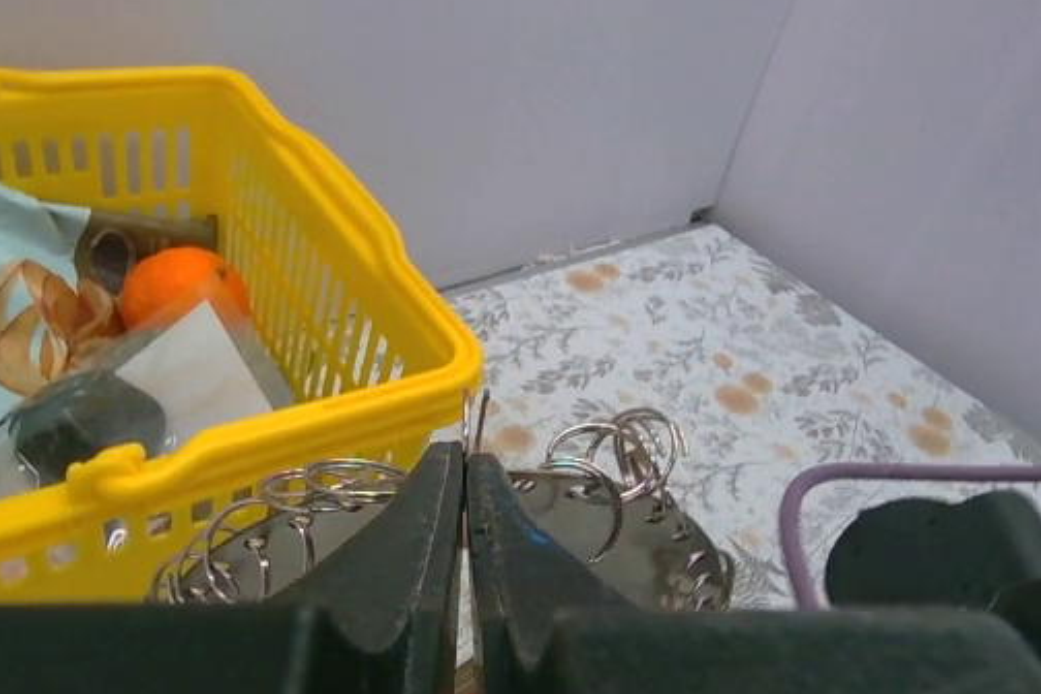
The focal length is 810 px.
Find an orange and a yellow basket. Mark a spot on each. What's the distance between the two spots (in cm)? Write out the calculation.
Orange: pixel (168, 281), depth ≈ 47.7 cm
Yellow basket: pixel (379, 362), depth ≈ 39.3 cm
Gap in the image plane ≈ 14.3 cm
Depth gap = 47.7 - 39.3 = 8.4 cm
Distance = √(gap in the image plane² + depth gap²) = √(14.3² + 8.4²) = 16.6 cm
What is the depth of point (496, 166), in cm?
75.5
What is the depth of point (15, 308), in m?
0.460
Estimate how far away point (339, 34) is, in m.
0.576
